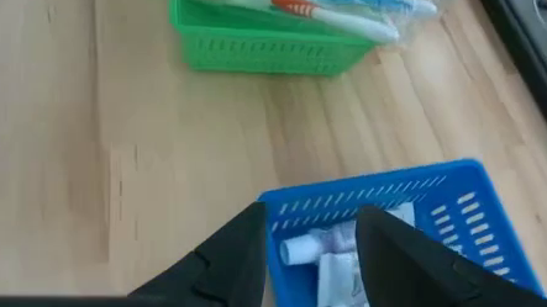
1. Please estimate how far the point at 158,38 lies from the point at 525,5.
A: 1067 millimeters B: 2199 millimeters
B
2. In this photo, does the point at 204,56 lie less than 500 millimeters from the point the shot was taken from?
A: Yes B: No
A
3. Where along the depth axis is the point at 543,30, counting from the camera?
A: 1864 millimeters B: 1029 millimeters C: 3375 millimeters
A
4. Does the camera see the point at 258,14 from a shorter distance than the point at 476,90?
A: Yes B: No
A
